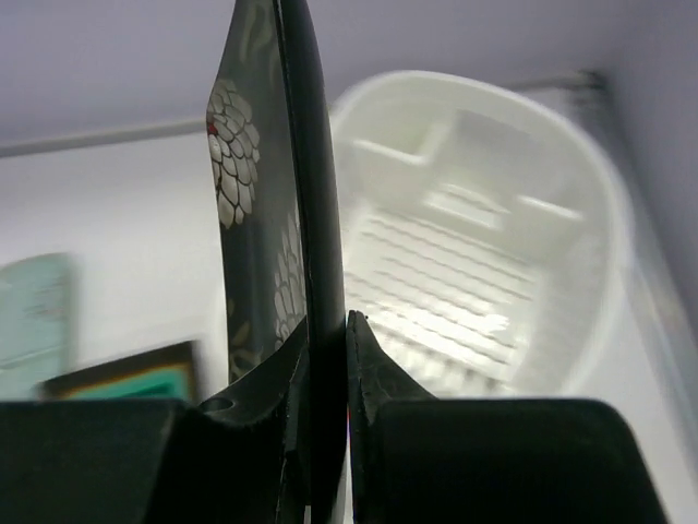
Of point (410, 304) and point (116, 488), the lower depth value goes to point (116, 488).
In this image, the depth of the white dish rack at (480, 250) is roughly 56 centimetres.
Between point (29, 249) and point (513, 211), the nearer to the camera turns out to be point (513, 211).
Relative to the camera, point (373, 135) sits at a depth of 53 centimetres.
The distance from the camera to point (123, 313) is 58 centimetres.
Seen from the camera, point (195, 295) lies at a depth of 58 centimetres.
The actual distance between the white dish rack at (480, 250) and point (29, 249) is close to 66 centimetres.
